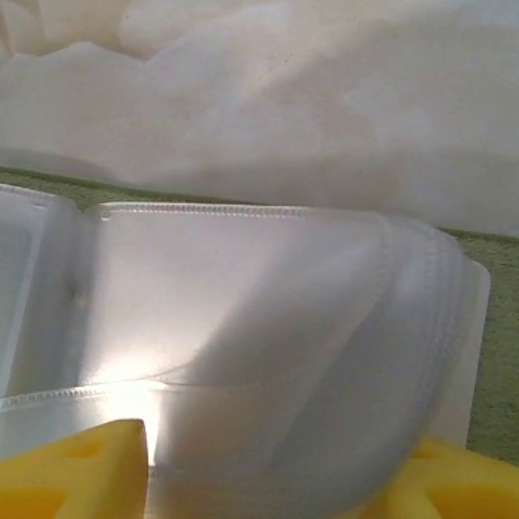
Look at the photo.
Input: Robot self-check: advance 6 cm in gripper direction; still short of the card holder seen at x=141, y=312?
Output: no
